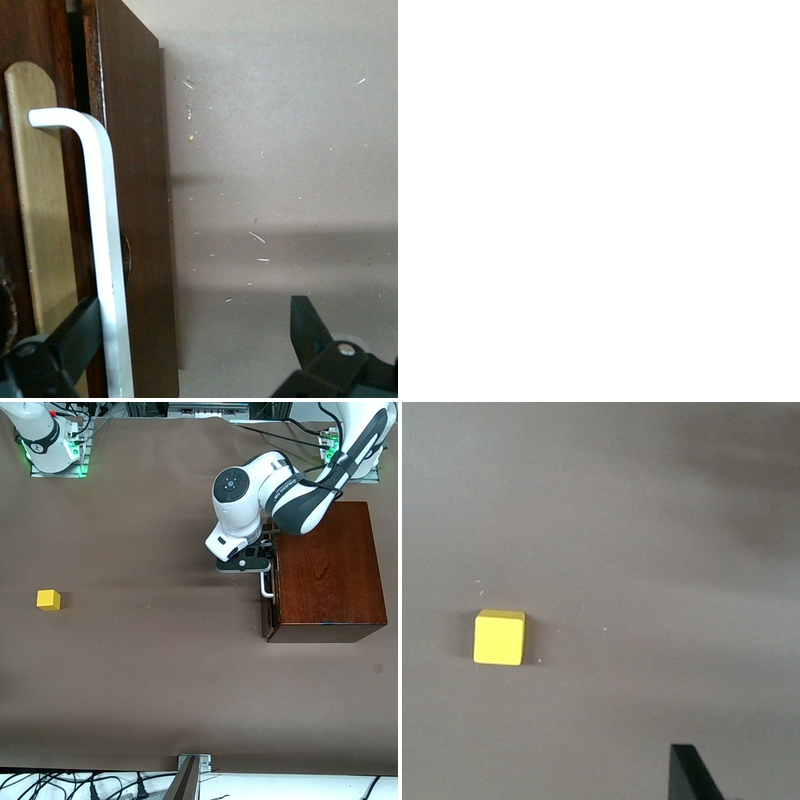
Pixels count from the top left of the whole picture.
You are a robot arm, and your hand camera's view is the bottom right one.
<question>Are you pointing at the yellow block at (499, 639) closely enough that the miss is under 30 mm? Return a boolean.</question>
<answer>false</answer>
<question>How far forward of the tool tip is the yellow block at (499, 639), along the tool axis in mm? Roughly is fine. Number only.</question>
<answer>324</answer>
